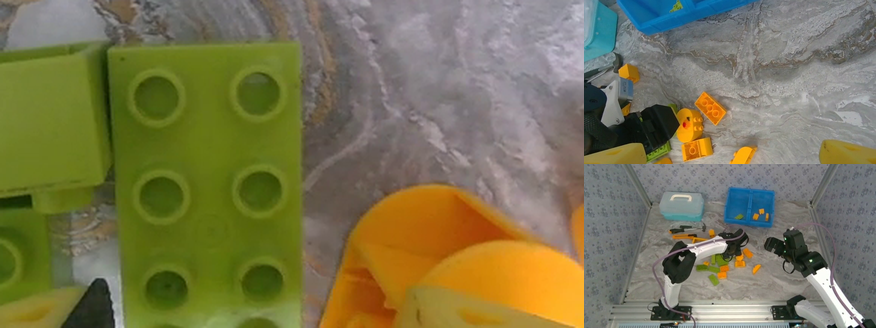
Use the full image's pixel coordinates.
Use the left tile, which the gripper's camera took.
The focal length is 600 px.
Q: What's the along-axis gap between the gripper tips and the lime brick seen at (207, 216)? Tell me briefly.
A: Approx. 1.3 centimeters.
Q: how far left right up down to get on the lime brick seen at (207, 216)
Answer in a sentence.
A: Correction is 0.7 centimeters left and 1.0 centimeters up.
